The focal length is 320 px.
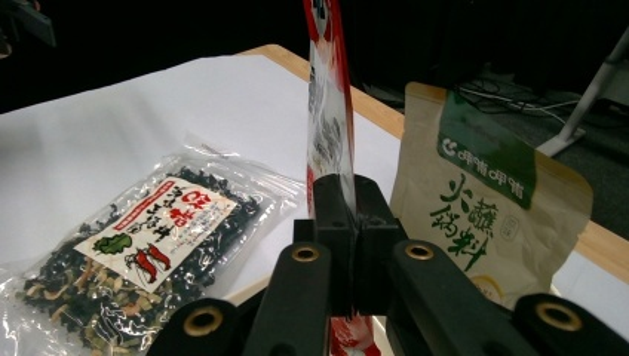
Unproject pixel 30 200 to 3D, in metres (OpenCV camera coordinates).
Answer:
(-0.339, 0.027, 0.382)

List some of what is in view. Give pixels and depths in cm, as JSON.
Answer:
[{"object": "beige pouch", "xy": [487, 200], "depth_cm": 20.1}]

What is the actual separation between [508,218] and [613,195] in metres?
1.497

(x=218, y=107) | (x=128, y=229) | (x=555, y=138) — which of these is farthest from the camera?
(x=555, y=138)

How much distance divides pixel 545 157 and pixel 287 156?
310 mm

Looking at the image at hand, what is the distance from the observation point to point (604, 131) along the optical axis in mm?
1539

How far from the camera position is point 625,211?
3.926 feet

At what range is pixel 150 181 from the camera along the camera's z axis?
0.382 m

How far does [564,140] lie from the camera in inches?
56.76

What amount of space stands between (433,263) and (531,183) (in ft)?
0.444

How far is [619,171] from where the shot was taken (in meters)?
1.341

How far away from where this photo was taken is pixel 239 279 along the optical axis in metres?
0.301

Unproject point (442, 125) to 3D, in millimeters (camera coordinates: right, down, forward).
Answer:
(85, -35, 214)

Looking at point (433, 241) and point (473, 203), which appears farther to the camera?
point (433, 241)

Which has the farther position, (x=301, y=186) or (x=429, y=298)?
(x=301, y=186)

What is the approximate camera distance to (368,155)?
0.428 m

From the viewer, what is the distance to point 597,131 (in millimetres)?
1541

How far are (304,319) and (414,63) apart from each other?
1726 mm
